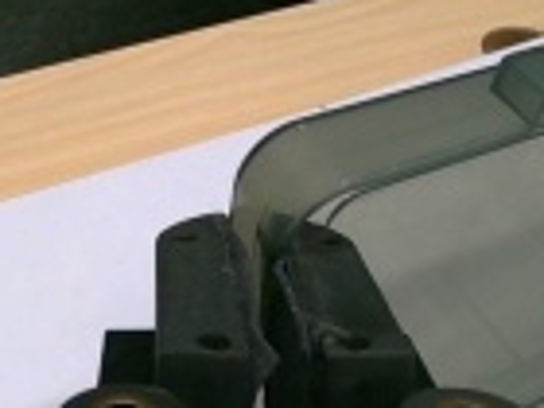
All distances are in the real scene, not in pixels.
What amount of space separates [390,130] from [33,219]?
0.226 m

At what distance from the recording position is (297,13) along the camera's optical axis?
467 millimetres

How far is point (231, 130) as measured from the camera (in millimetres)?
390

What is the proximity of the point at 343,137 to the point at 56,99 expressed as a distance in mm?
308

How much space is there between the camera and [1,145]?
0.362m

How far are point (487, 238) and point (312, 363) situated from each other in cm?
6.7

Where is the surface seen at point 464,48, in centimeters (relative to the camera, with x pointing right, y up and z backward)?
(9.9, 8.0, -46.3)

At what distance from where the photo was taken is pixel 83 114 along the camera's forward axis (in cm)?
38.3

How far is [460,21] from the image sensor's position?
0.481m

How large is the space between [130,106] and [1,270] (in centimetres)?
12.8

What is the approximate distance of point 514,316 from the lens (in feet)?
0.549

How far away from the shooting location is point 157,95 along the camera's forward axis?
0.401m

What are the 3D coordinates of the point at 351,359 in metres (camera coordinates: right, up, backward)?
(0.007, -0.014, -0.077)

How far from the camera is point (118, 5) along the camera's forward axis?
156.5 cm

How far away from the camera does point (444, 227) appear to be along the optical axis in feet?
0.421

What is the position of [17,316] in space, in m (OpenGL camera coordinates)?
(-0.085, -0.038, -0.273)
